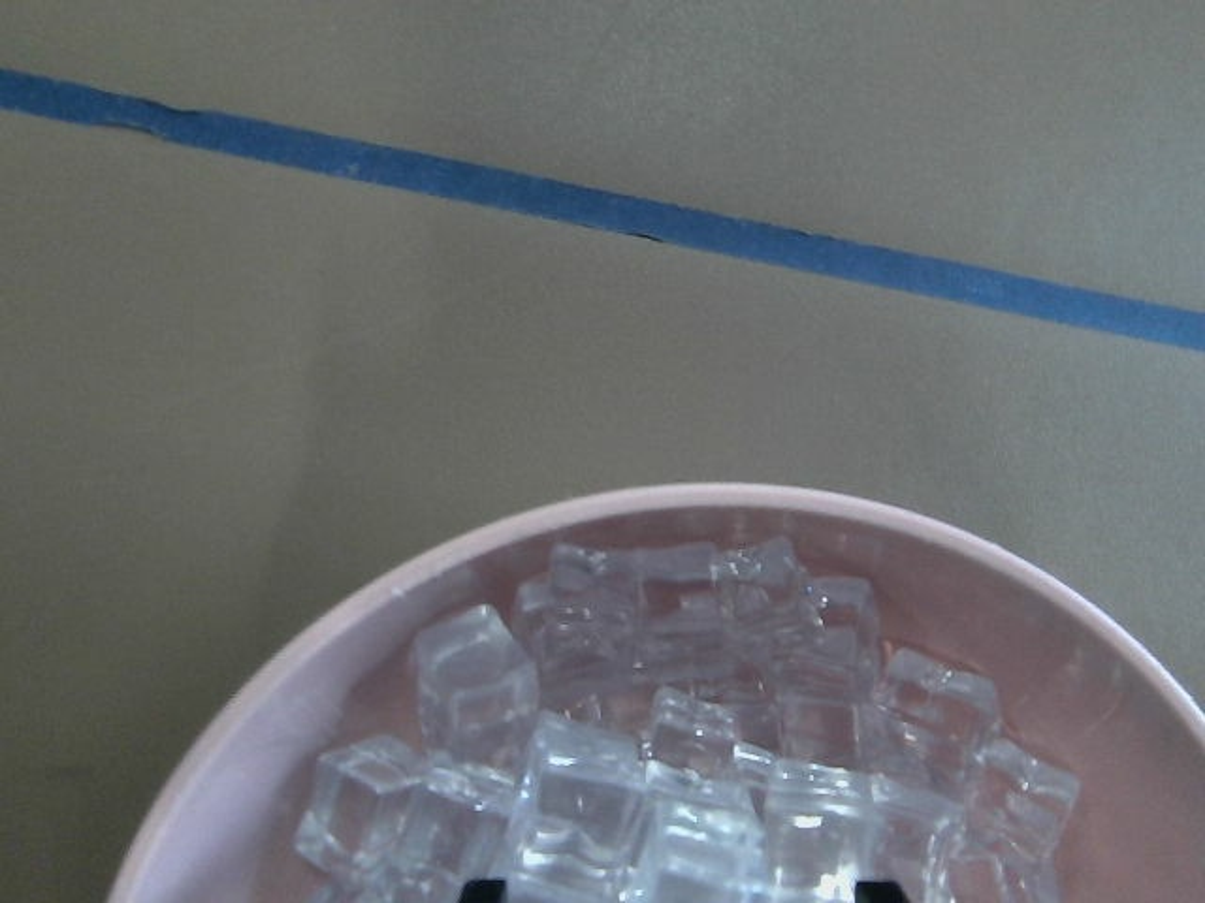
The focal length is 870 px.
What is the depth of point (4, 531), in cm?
22.6
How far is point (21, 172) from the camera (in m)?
0.221
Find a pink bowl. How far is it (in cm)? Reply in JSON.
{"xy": [1089, 700], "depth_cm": 15.9}
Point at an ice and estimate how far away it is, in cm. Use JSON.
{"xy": [479, 687], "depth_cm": 18.9}
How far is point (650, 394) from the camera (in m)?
0.231
